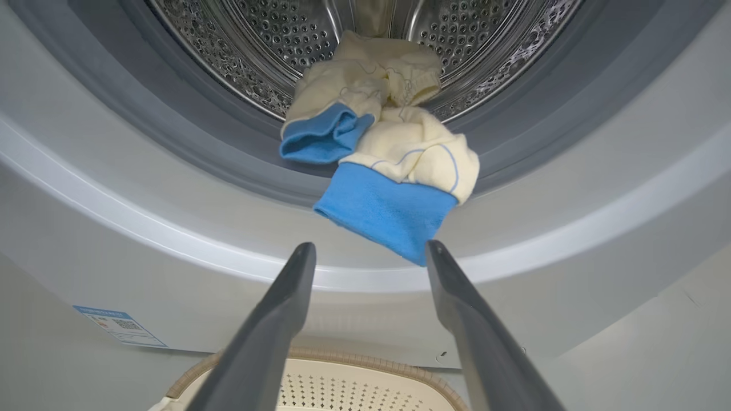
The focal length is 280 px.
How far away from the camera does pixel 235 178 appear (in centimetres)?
19.1

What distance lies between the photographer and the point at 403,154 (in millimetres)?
176

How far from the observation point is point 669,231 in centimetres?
17.8

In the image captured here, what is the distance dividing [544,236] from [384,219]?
5.14 inches

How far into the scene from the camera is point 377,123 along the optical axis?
0.696 feet

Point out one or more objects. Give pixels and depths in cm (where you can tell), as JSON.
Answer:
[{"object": "clothes", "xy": [400, 153], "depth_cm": 17.8}, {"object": "drum", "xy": [263, 35]}]

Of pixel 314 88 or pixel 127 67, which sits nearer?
pixel 127 67

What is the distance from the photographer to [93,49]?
5.56 inches

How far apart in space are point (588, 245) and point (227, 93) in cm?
30.8

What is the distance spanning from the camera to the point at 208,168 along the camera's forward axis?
18.6cm

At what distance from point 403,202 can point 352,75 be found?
0.618 feet

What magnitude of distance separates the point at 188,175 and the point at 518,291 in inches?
10.71

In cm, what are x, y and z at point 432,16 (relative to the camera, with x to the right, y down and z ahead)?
(9.1, -24.2, 37.0)

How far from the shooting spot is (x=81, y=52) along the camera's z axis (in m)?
0.14

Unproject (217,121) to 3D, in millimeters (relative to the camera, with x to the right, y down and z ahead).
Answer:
(-105, -54, 198)

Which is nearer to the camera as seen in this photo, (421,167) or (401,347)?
(421,167)

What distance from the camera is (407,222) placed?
0.17 meters
